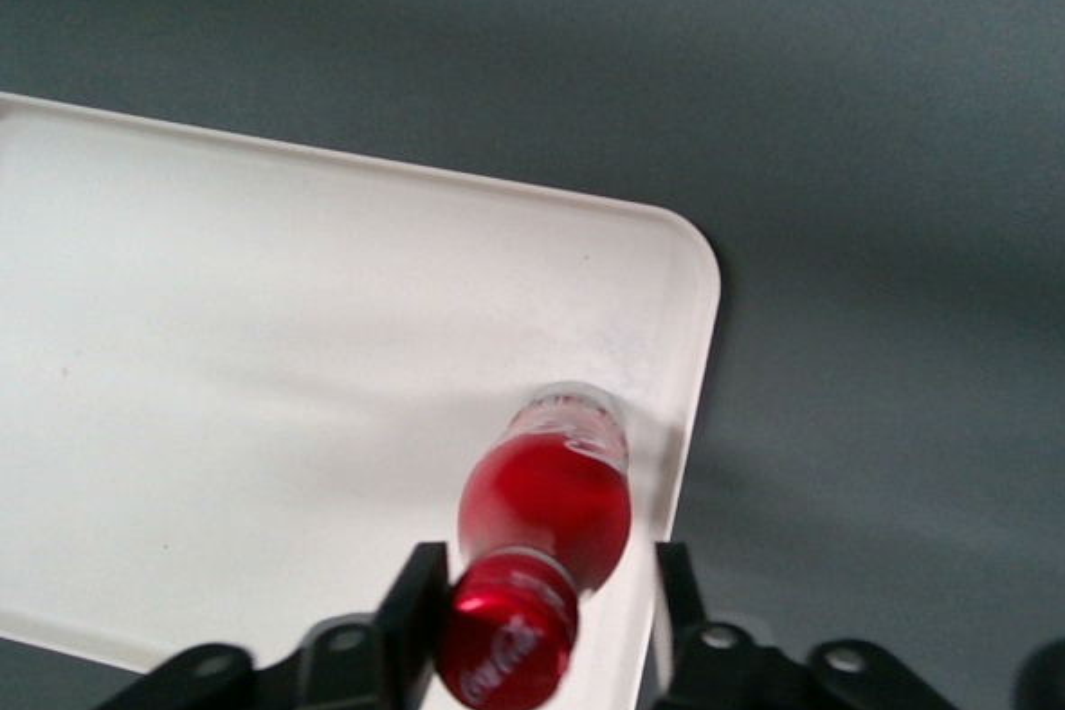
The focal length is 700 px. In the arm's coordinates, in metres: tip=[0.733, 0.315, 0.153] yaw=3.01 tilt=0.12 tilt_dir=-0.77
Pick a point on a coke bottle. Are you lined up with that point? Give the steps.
Coke bottle: at (543, 523)
Going straight down, the gripper lands at: (541, 578)
Error right in the picture ≈ -0.003 m
Error up in the picture ≈ 0.007 m
Picture right, in the arm's axes = (cos(yaw), sin(yaw)) = (cos(3.01), sin(3.01)) = (-0.991, 0.131)
Picture up, in the arm's axes = (-sin(yaw), cos(yaw)) = (-0.131, -0.991)
Move = error right × picture right + error up × picture up = -0.003 × (-0.991, 0.131) + 0.007 × (-0.131, -0.991) = (0.002, -0.007) m
Target = tip + move = (0.733, 0.315) + (0.002, -0.007) = (0.735, 0.308) m
Length of the move = √(0.002² + (-0.007)²) = 0.007 m
Lined up (within 0.02 m)? 0.007 < 0.02, so yes
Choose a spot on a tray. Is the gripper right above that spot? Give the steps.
Tray: at (271, 346)
Going straight down, the gripper lands at: (541, 578)
Error right in the picture ≈ -0.155 m
Error up in the picture ≈ 0.043 m
Picture right, in the arm's axes = (cos(yaw), sin(yaw)) = (cos(3.01), sin(3.01)) = (-0.991, 0.131)
Picture up, in the arm's axes = (-sin(yaw), cos(yaw)) = (-0.131, -0.991)
Move = error right × picture right + error up × picture up = -0.155 × (-0.991, 0.131) + 0.043 × (-0.131, -0.991) = (0.148, -0.063) m
Target = tip + move = (0.733, 0.315) + (0.148, -0.063) = (0.881, 0.252) m
Length of the move = √(0.148² + (-0.063)²) = 0.161 m
Lined up (within 0.02 m)? 0.161 ≥ 0.02, so no
